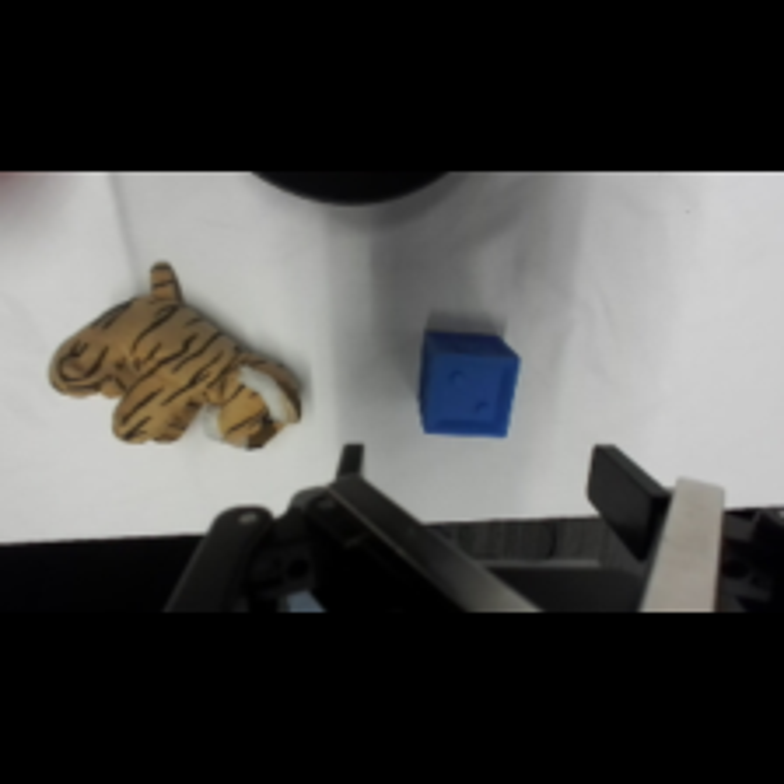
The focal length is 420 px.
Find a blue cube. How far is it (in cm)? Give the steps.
Position in the image: (470, 383)
Edges: (421, 385), (516, 385)
Size in pixels = 516 − 421 = 95 px
Actual size ≈ 5.8 cm
Distance from the camera = focal length × actual size ÷ size in pixels = 420 × 5.8 ÷ 95 = 25.6 cm
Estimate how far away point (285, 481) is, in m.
0.334
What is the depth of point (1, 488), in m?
0.323
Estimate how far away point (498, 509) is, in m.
0.353
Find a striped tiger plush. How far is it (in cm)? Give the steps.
Position in the image: (166, 362)
Edges: (129, 439), (222, 335)
Size in pixels = √((222 − 129)² + (439 − 335)²) = 140 px
Actual size ≈ 8.1 cm
Distance from the camera = focal length × actual size ÷ size in pixels = 420 × 8.1 ÷ 140 = 24.3 cm
